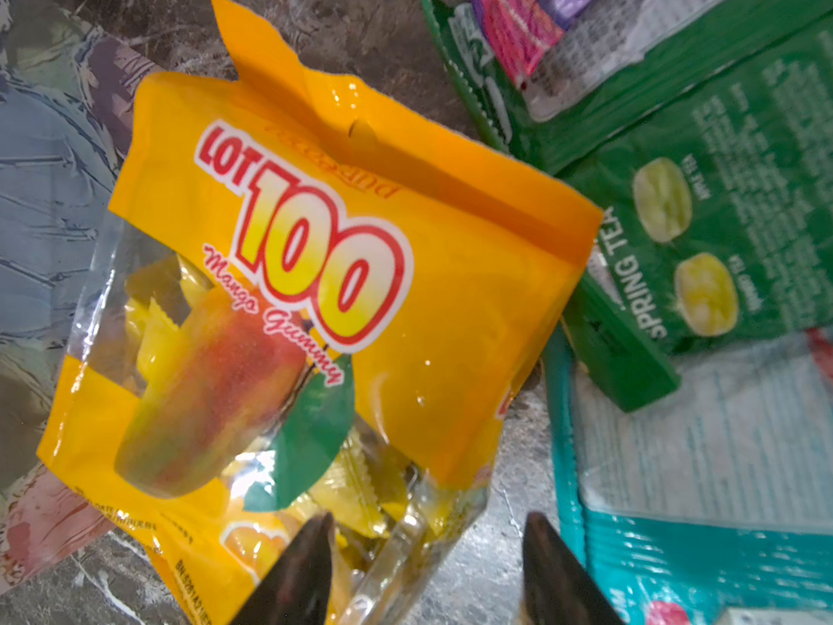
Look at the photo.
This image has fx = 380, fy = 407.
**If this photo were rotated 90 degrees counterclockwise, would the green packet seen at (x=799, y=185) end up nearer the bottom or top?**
Top

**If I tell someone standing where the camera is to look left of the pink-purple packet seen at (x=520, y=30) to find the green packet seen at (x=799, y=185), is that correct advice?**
No

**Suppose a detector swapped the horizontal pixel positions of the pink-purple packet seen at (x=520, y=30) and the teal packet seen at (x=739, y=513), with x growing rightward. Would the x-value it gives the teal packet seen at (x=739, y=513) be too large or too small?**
Too small

